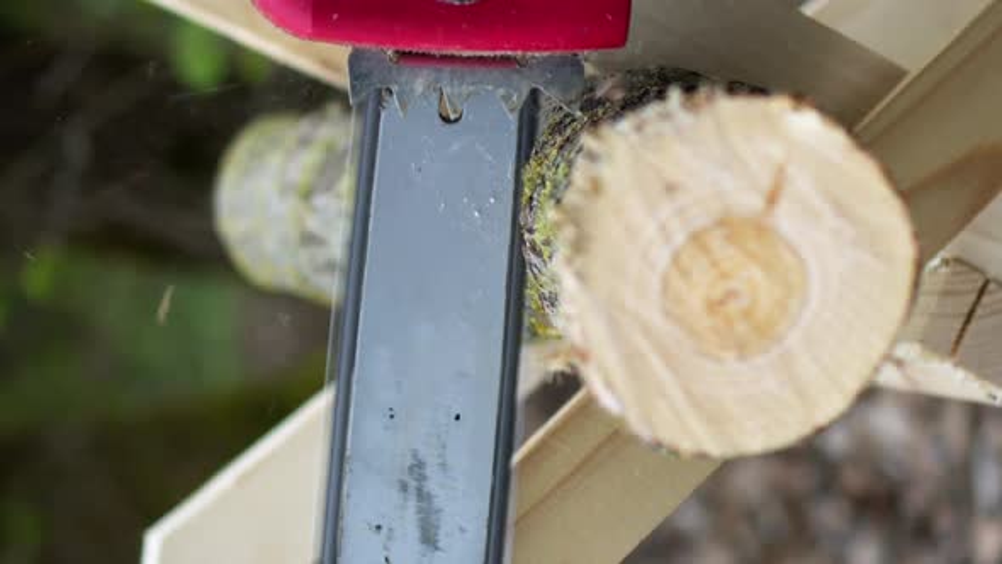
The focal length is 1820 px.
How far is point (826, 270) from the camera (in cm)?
65.2
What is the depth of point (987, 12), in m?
0.84
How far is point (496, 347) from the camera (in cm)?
82.1
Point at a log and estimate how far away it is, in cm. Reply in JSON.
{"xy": [719, 269], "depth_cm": 64.9}
